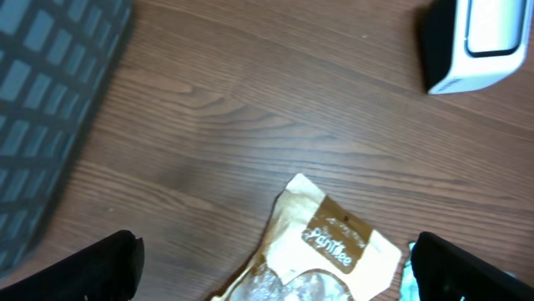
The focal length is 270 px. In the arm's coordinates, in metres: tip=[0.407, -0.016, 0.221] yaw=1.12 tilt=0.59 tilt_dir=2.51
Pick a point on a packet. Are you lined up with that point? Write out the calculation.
Packet: at (325, 258)
Where the gripper would land: (243, 202)
Offset right in the picture ≈ 0.091 m
Offset up in the picture ≈ -0.058 m
Picture right, in the arm's axes = (cos(yaw), sin(yaw)) = (cos(1.12), sin(1.12)) = (0.436, 0.900)
Picture up, in the arm's axes = (-sin(yaw), cos(yaw)) = (-0.900, 0.436)
Move = offset right × picture right + offset up × picture up = 0.091 × (0.436, 0.900) + (-0.058) × (-0.900, 0.436) = (0.092, 0.057) m
Target = tip + move = (0.407, -0.016) + (0.092, 0.057) = (0.499, 0.041) m
Distance to move = √(0.092² + 0.057²) = 0.108 m
Lined up (within 0.02 m)? 0.108 ≥ 0.02, so no
